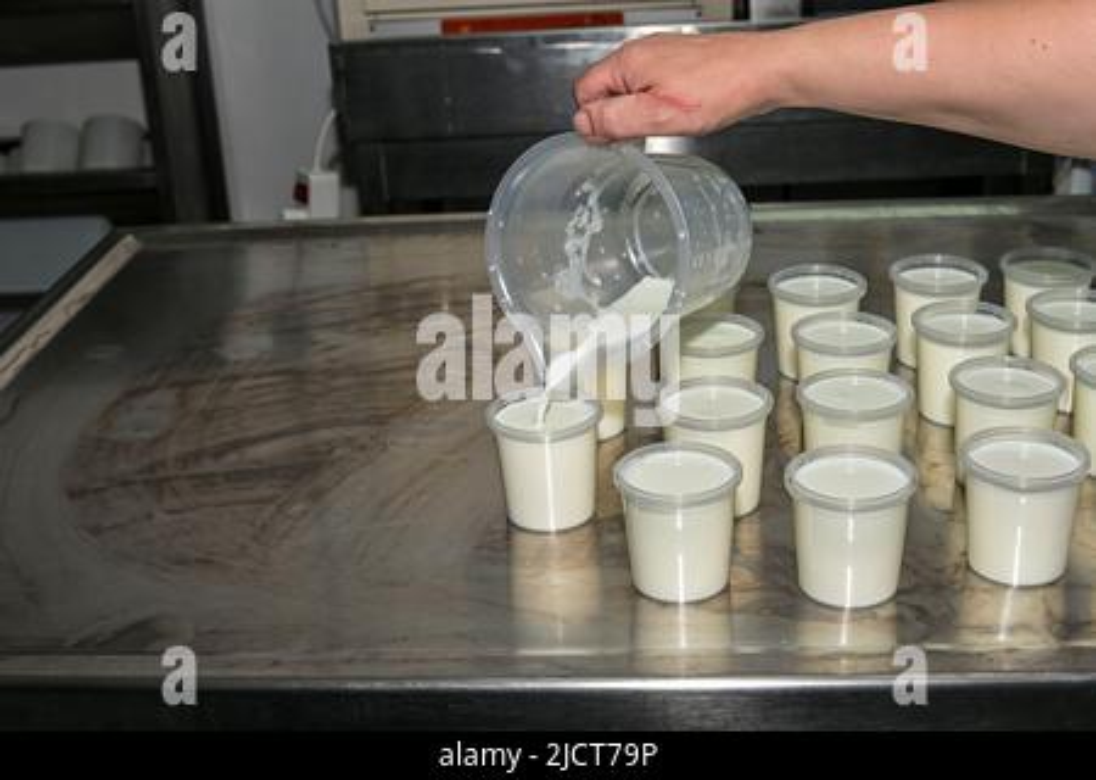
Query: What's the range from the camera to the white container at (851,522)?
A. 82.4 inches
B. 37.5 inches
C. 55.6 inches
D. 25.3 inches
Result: C
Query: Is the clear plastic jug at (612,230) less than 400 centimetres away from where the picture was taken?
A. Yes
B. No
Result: A
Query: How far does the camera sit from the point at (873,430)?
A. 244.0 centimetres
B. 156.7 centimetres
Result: B
